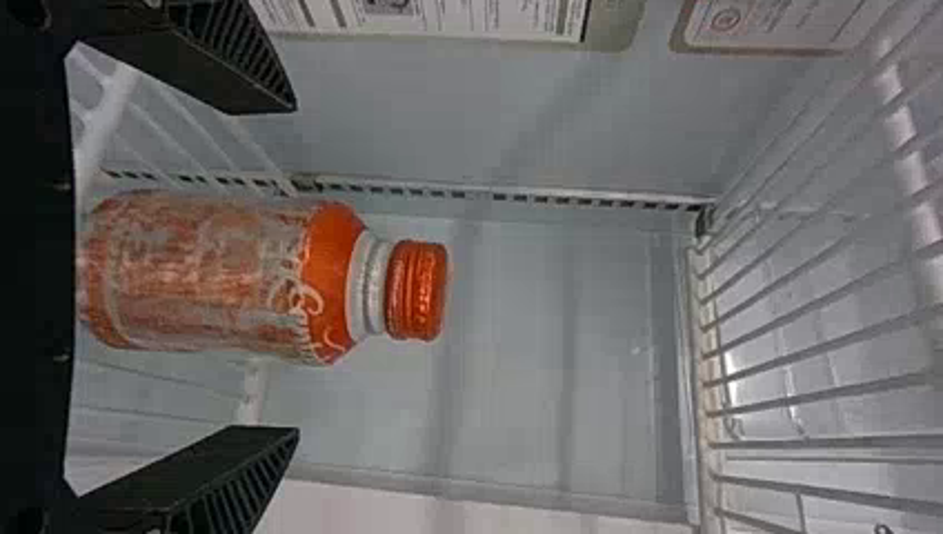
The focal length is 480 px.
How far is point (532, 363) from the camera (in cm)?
32.6
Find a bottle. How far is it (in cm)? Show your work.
Pixel: (214, 272)
Opposite edges: (256, 351), (266, 204)
Size in pixels = sqrt((266 - 256)^2 + (351 - 204)^2) = 147 px
Real size: about 5.2 cm
Distance from the camera = focal length * real size / size in pixels = 480 * 5.2 / 147 = 17.0 cm
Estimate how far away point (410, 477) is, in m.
0.31
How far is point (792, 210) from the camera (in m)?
0.21
